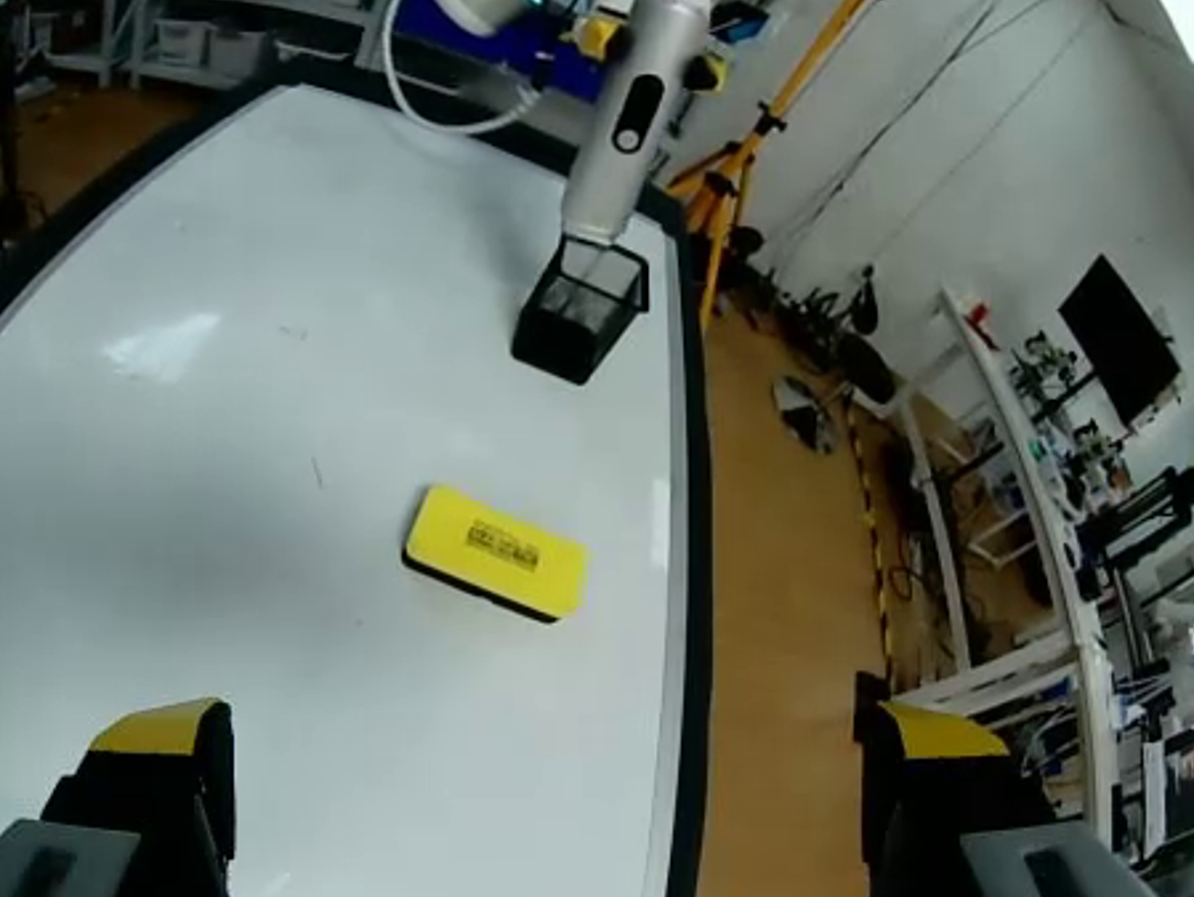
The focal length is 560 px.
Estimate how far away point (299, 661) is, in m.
0.27
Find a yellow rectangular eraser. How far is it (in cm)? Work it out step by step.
Position in the image: (466, 544)
Edge pixels: (416, 521), (580, 592)
Size in pixels = √((580 - 416)² + (592 - 521)²) = 179 px
Physical size ≈ 10.8 cm
Depth = focal length · physical size / size in pixels = 560 · 10.8 / 179 = 33.8 cm
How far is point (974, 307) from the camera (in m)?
1.91
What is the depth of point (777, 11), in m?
1.26
